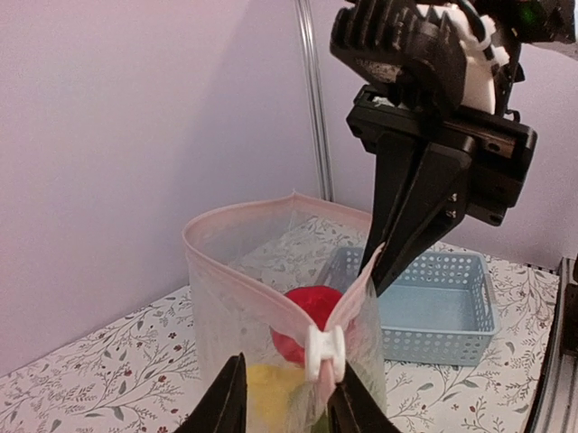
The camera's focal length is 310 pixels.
The spot at column 112, row 133 — depth, in inches? A rough figure will do. Spell it out.
twenty-one inches

Identify the one closer to the camera: the spot at column 452, row 119 or the spot at column 114, row 182.
the spot at column 452, row 119

Seen from the camera, which is farther off, the spot at column 283, row 35 or the spot at column 85, row 209?
the spot at column 283, row 35

